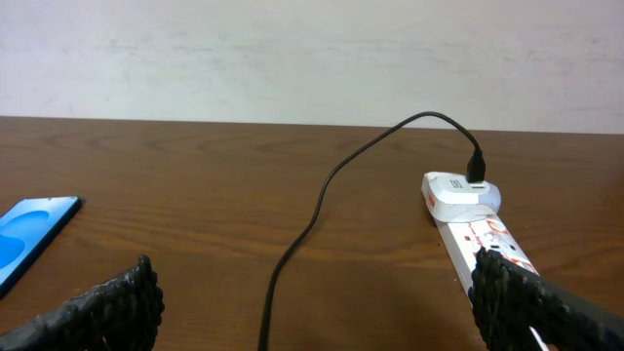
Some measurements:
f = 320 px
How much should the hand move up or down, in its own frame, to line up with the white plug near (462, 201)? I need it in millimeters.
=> 84 down
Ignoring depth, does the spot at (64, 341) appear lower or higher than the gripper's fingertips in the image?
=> lower
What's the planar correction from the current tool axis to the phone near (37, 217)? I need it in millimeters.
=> 315 left / 124 down
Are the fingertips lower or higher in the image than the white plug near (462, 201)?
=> lower
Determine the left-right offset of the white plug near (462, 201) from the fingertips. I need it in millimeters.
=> 152 right
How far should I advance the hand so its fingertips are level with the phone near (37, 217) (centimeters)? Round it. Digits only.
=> 23
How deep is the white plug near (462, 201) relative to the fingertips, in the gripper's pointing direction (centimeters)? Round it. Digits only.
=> 20
